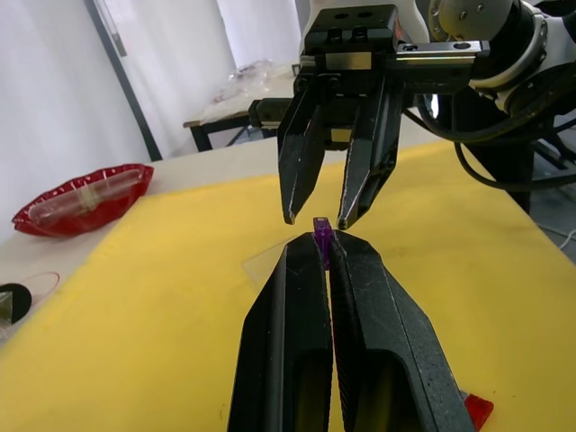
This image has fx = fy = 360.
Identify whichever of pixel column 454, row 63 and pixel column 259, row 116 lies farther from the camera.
The farther one is pixel column 259, row 116.
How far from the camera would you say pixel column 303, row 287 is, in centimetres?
That's 7.0 cm.
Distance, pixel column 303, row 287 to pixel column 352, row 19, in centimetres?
Estimated: 14.2 cm.
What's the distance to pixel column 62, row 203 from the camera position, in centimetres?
About 61.2 cm from the camera.
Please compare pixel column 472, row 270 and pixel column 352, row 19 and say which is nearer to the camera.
Pixel column 352, row 19 is closer to the camera.
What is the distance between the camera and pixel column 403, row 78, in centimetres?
I'd say 15.9 cm.
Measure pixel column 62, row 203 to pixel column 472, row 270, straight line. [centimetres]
Straight line: 64.2 cm.
